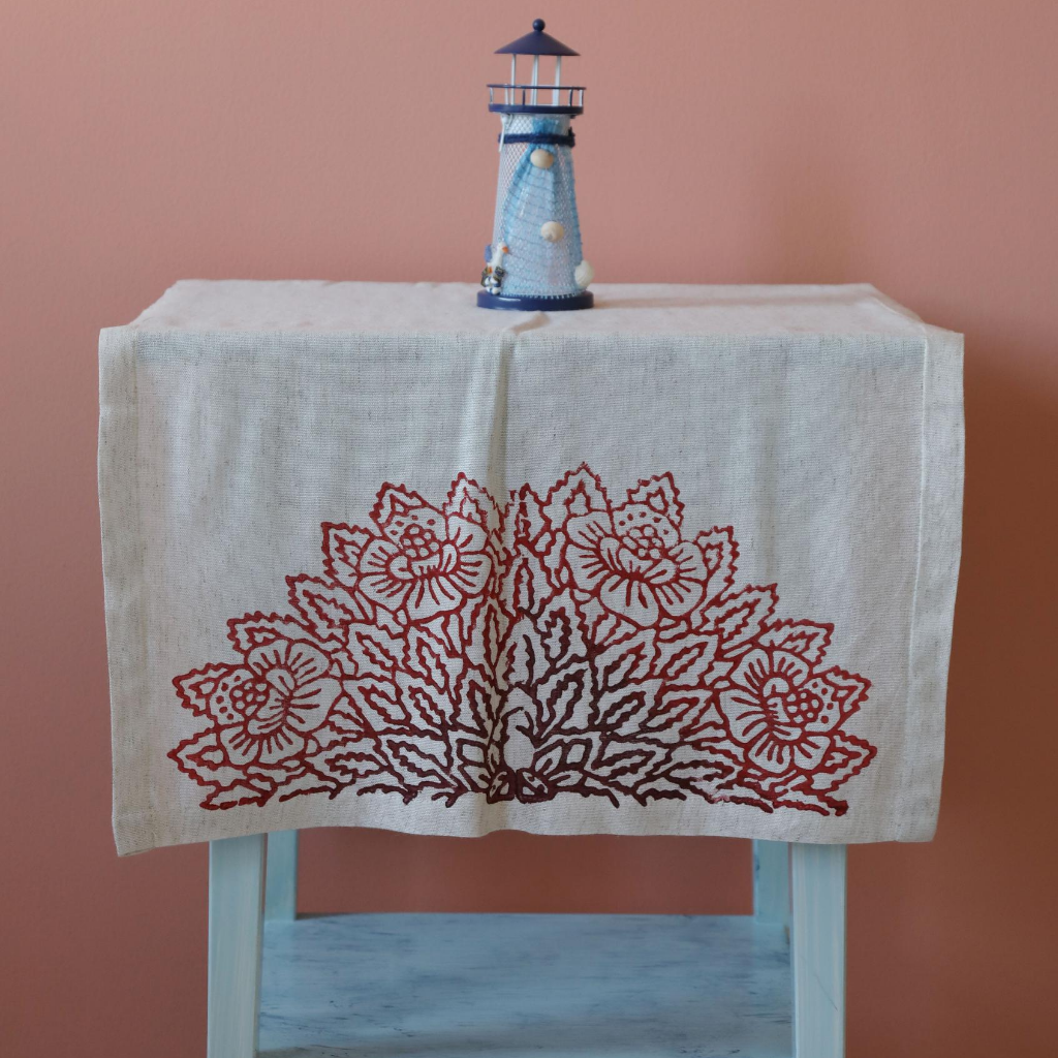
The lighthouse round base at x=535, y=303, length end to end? 5.9 centimetres
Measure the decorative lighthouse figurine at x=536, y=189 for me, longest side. 14.6 centimetres
